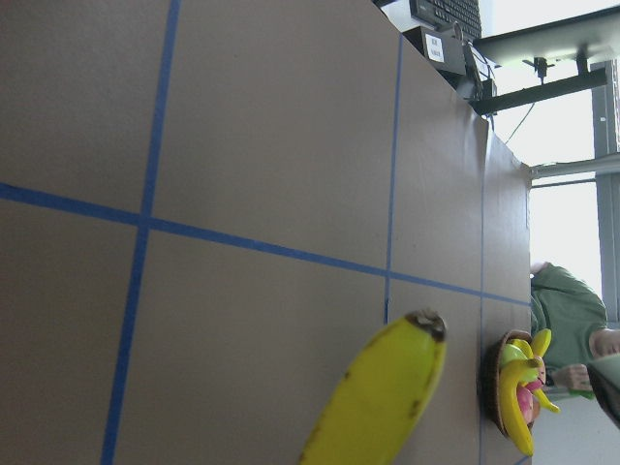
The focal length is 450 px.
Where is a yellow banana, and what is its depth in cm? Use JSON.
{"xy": [375, 407], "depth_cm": 12.6}
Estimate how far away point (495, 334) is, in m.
1.007
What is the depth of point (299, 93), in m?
0.523
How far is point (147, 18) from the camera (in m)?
0.375
